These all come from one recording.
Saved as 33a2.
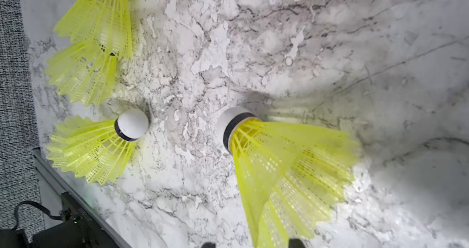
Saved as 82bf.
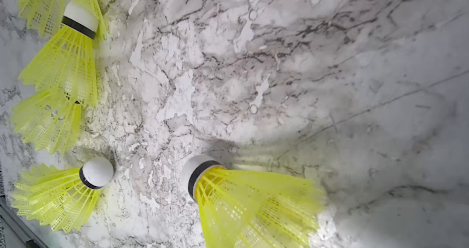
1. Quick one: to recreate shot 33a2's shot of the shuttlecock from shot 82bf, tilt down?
yes
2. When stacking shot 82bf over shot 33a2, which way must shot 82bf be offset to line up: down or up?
up
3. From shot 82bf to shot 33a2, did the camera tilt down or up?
down
